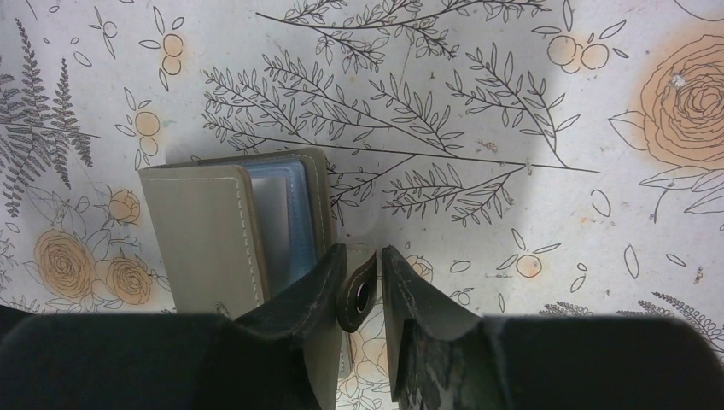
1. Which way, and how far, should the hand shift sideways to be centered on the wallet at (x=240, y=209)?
Left by 1.7 in
